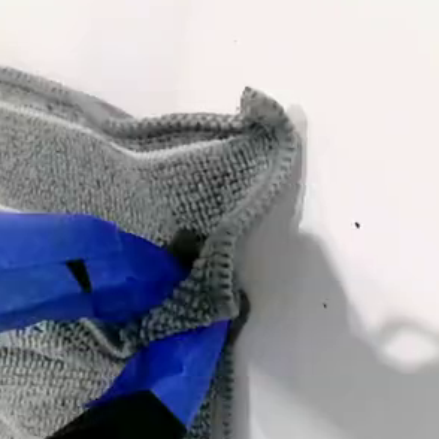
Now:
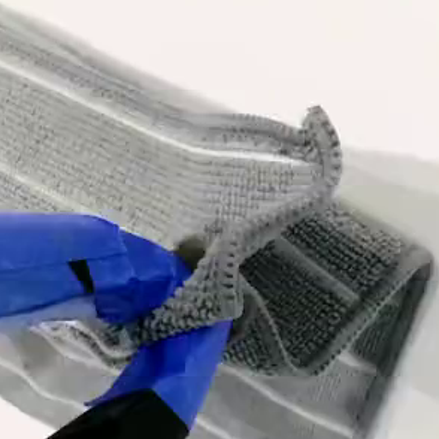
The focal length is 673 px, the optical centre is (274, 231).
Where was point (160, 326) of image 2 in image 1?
moved
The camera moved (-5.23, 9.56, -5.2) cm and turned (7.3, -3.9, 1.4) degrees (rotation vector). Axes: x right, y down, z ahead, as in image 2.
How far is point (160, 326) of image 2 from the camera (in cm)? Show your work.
Same point in image 1: it moved, so can't triangulate
Depth by eye ≈ 11.9 cm
